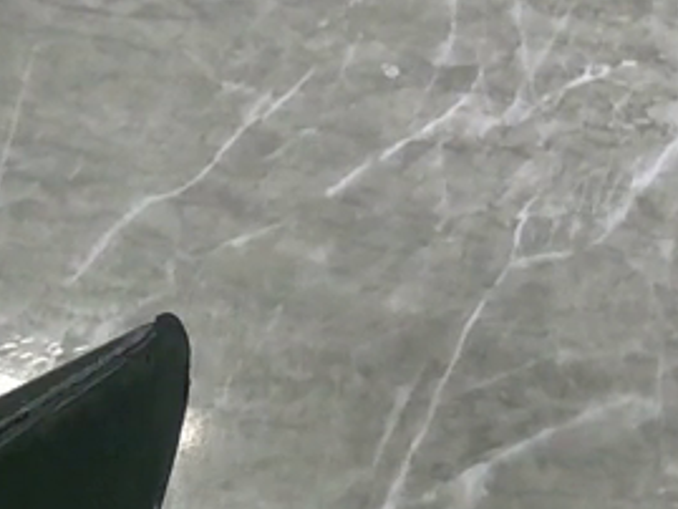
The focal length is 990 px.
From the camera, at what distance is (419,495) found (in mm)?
385

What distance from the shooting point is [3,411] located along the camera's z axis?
114 millimetres

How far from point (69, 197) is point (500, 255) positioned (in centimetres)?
17.3

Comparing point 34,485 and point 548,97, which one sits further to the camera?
point 548,97

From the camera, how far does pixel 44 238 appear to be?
15.33 inches

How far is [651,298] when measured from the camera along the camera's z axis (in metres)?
0.426

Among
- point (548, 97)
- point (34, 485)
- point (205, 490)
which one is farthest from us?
point (548, 97)

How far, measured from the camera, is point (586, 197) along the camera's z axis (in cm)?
43.5

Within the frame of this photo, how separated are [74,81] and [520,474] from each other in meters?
0.236

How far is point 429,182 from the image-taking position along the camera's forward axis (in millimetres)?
424

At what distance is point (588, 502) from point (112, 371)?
30.8 centimetres

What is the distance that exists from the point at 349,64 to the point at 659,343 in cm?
18.3

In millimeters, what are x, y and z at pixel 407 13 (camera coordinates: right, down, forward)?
(31, -109, 446)

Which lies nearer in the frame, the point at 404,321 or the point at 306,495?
the point at 306,495

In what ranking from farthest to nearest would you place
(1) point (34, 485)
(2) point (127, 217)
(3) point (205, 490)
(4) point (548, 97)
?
(4) point (548, 97) → (2) point (127, 217) → (3) point (205, 490) → (1) point (34, 485)

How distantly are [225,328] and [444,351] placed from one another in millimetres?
87

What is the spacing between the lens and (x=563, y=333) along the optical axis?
414mm

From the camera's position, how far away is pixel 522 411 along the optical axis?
40.1cm

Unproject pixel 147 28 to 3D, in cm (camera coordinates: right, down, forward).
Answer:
(-7.7, -9.3, 42.1)

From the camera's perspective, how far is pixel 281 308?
39.7 cm

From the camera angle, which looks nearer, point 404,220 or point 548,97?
point 404,220

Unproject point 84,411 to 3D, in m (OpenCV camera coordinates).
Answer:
(-0.029, 0.018, 0.121)

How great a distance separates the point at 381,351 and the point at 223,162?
99mm
